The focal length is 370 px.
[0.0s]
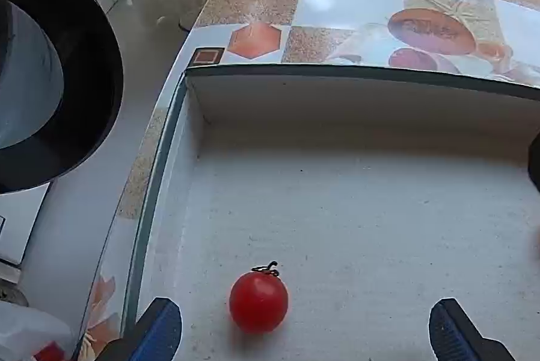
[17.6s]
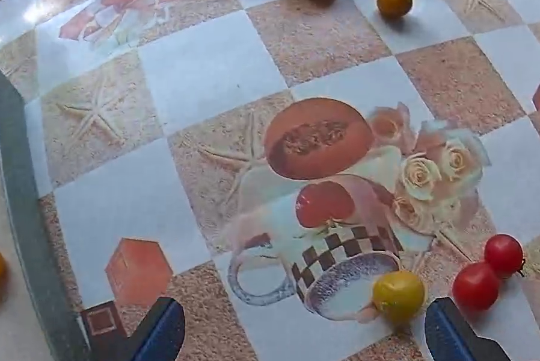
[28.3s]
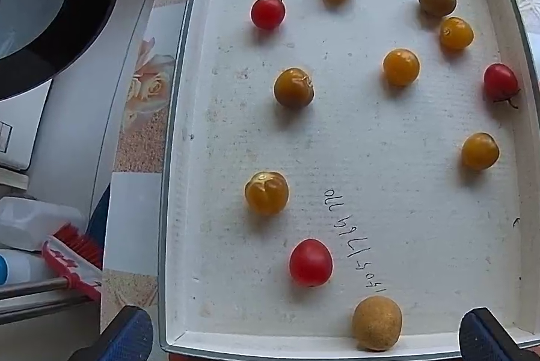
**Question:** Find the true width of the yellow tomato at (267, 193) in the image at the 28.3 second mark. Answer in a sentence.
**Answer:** A gripper closing on the yellow tomato at (267, 193) in the image at the 28.3 second mark needs an opening of about 23 millimeters.

